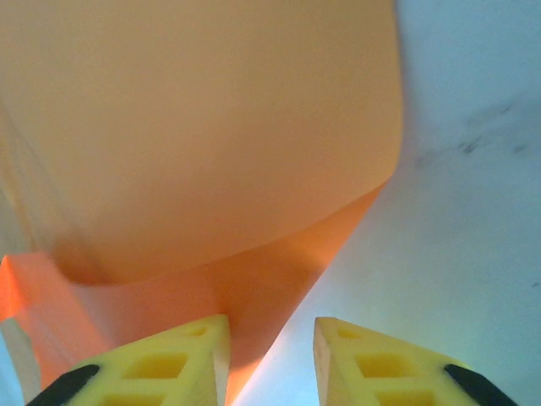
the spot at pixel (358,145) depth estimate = 0.081m
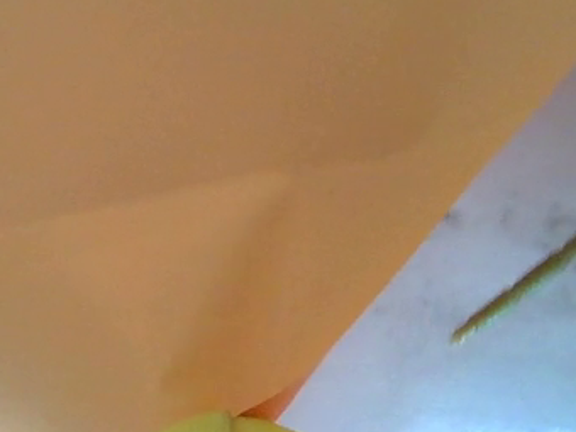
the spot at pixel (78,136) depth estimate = 0.223m
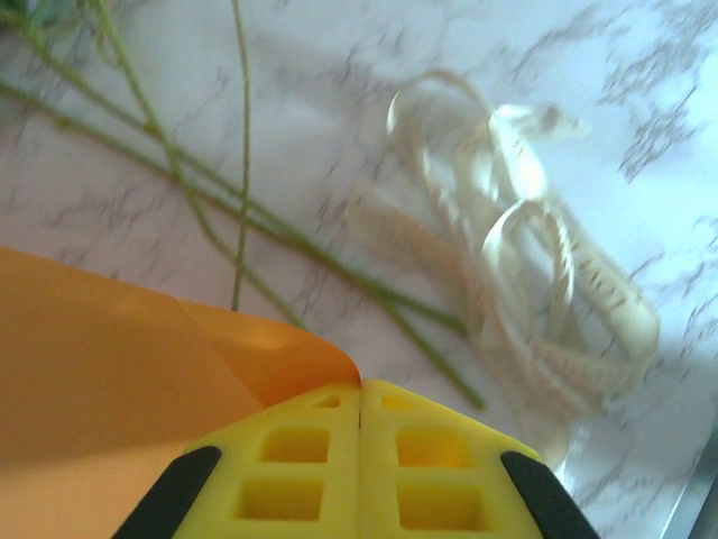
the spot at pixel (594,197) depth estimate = 0.262m
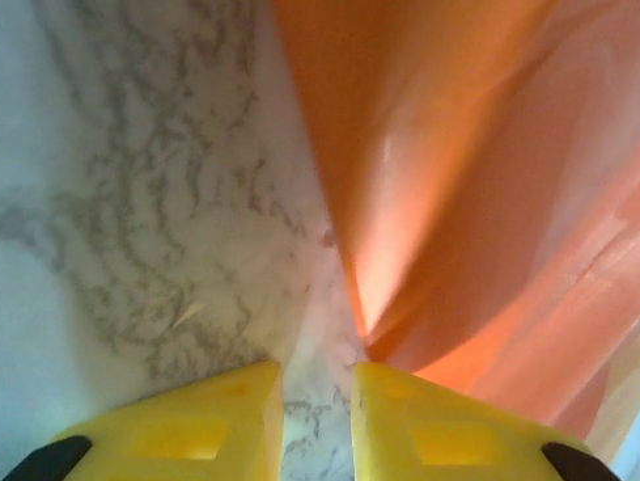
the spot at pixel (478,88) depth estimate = 0.098m
